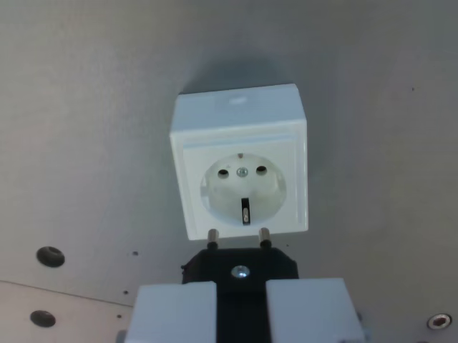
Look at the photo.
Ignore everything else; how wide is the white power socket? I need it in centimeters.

About 6 cm, judging by the image.

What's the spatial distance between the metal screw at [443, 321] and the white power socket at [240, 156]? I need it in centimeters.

Around 22 cm.

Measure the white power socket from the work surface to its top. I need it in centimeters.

It stands 5 cm high.

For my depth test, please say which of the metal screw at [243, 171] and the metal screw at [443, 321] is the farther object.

The metal screw at [443, 321] is further away.

